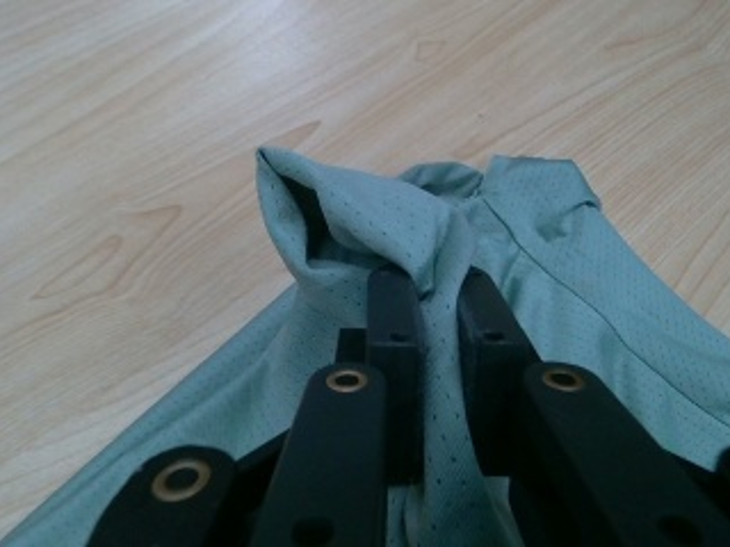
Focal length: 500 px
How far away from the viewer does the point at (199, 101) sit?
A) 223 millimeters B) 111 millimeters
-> A
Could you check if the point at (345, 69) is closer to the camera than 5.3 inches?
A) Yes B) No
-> B
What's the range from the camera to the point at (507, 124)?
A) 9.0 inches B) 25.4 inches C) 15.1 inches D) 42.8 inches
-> A
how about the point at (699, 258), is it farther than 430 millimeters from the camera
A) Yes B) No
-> B
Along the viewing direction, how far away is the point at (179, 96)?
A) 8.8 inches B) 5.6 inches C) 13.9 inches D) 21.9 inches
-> A
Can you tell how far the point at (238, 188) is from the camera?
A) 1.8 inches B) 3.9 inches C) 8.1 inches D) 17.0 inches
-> C
